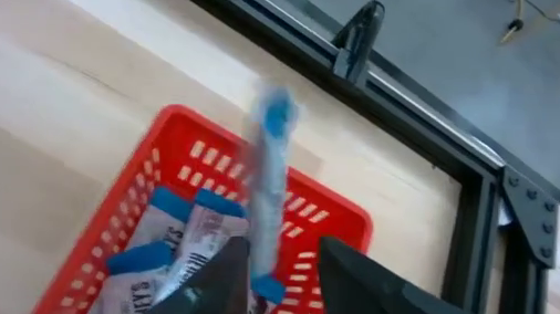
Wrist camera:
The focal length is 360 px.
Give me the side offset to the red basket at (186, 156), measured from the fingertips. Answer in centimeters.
4.5 left
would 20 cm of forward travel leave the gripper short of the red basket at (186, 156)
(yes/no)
no
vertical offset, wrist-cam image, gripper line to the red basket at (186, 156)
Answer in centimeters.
1.1 up
